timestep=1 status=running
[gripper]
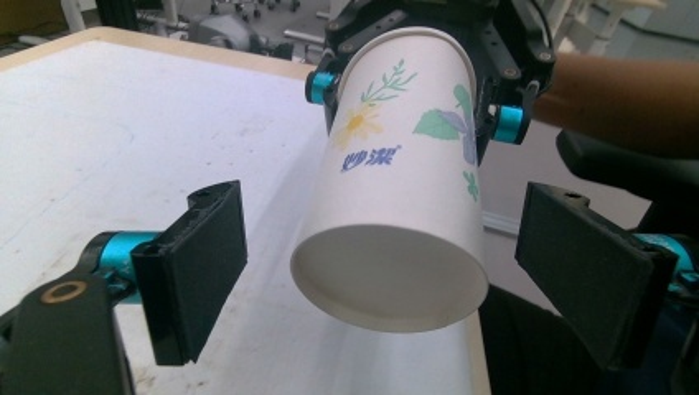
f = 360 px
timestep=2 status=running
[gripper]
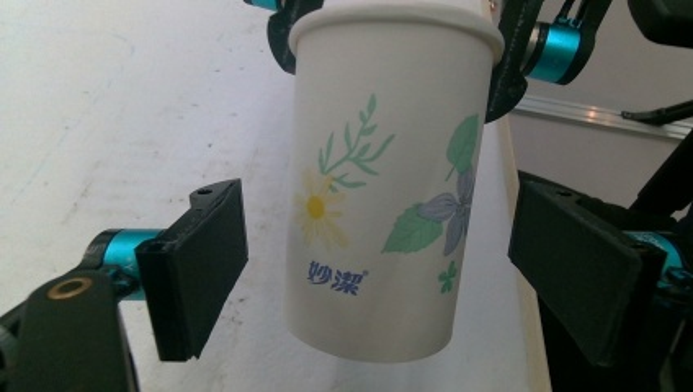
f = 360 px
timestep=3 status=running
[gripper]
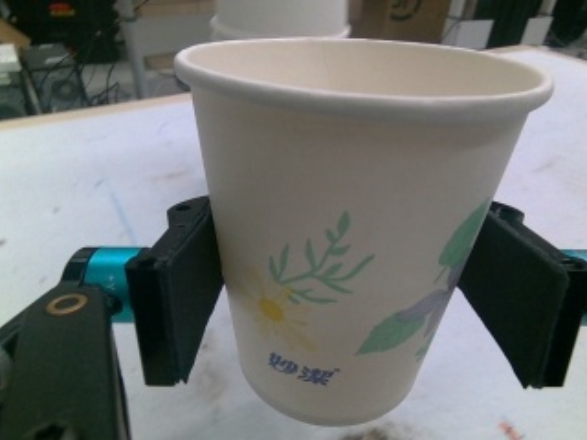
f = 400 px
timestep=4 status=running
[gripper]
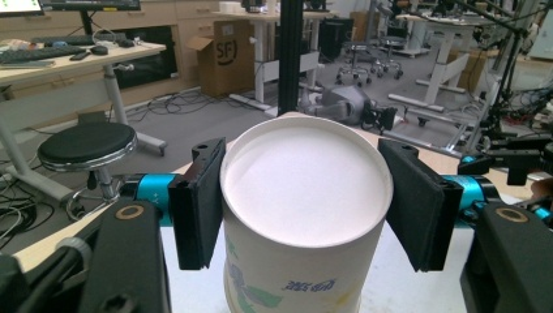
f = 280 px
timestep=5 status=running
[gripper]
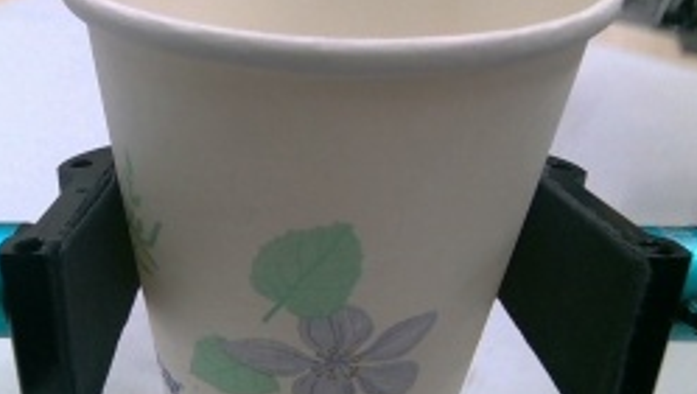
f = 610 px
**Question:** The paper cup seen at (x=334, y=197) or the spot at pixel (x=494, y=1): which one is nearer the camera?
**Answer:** The paper cup seen at (x=334, y=197).

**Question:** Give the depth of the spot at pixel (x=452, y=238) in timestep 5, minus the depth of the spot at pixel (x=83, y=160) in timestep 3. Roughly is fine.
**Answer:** -0.22 meters.

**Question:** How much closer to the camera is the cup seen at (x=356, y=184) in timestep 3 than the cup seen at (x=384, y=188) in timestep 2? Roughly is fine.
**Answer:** 0.03 meters.

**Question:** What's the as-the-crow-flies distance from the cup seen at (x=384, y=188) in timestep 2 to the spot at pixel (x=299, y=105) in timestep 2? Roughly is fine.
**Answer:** 0.03 meters.

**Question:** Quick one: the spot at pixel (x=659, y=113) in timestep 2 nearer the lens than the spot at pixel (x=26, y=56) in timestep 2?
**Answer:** No.

